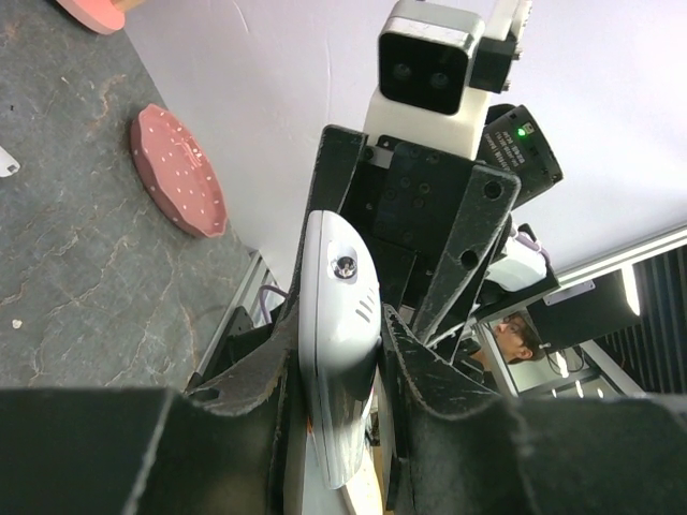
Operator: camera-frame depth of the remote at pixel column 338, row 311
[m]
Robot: 0.098
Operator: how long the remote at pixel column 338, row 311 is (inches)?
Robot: 3.1
